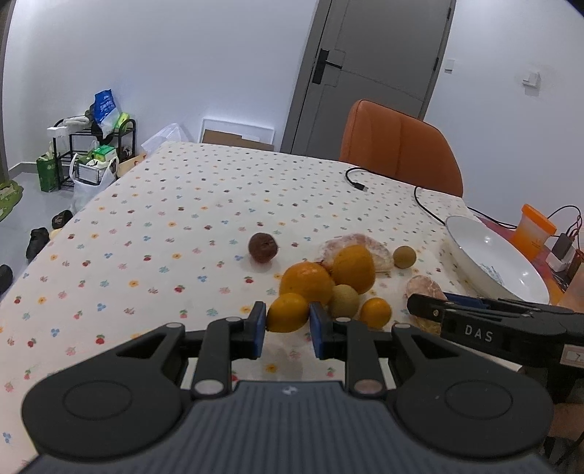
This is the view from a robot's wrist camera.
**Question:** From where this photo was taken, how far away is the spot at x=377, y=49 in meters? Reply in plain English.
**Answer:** The distance between the lens and the spot at x=377, y=49 is 1.276 m.

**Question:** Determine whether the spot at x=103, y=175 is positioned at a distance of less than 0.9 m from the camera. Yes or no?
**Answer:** no

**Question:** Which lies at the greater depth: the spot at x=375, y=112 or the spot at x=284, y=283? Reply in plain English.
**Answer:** Between the spot at x=375, y=112 and the spot at x=284, y=283, the more distant from the lens is the spot at x=375, y=112.

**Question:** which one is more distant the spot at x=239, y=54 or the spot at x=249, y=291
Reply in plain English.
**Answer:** Of the spot at x=239, y=54 and the spot at x=249, y=291, the one with the larger depth is the spot at x=239, y=54.

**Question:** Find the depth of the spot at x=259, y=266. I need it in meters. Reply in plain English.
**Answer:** In this image, the depth of the spot at x=259, y=266 is roughly 0.231 m.

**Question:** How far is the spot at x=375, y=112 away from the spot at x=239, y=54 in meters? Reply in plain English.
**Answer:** The straight-line distance between the spot at x=375, y=112 and the spot at x=239, y=54 is 1.149 m.

